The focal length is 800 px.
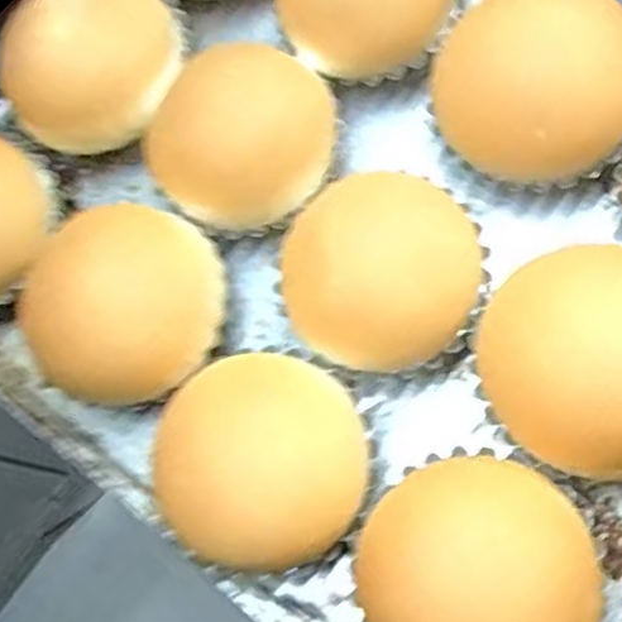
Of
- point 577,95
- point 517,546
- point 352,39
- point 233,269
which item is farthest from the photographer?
point 233,269

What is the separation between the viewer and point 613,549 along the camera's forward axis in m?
0.341

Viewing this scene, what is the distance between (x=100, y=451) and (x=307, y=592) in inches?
4.85

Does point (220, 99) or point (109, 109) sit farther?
point (109, 109)

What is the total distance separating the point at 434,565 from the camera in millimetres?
298

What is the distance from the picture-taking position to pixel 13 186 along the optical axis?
41.3 centimetres

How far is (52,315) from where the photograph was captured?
37.0 cm

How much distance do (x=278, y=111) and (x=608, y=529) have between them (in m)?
0.234

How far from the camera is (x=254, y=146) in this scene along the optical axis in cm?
36.7

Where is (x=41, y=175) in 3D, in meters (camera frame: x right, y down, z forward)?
(-0.140, -0.071, 0.420)

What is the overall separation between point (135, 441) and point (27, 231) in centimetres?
12.0

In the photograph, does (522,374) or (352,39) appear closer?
(522,374)

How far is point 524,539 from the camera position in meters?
0.293

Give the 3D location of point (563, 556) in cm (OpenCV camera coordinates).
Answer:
(9.2, 8.9, 29.3)

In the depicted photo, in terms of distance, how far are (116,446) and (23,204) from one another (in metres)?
0.132

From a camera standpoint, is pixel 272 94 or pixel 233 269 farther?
pixel 233 269

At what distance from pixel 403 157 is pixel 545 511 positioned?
199mm

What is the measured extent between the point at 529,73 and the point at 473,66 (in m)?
0.025

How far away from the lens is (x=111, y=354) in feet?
1.191

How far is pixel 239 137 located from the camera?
0.363 metres

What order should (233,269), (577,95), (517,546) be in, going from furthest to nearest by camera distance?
1. (233,269)
2. (577,95)
3. (517,546)

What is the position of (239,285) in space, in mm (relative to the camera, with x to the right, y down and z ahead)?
(-37, -13, 416)

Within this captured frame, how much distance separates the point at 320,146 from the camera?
38.2cm
